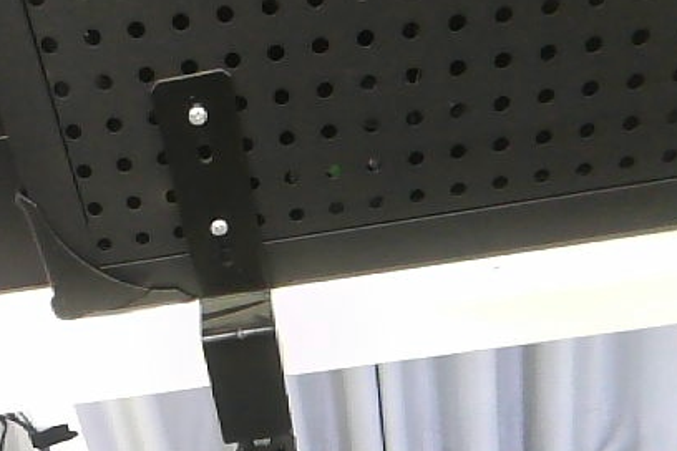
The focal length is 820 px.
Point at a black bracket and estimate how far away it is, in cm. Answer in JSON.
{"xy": [194, 105], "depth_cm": 30.7}
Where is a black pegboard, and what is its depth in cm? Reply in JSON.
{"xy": [409, 92], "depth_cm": 30.7}
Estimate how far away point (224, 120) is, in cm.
31.1
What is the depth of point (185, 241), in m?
0.343
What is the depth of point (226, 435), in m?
0.352
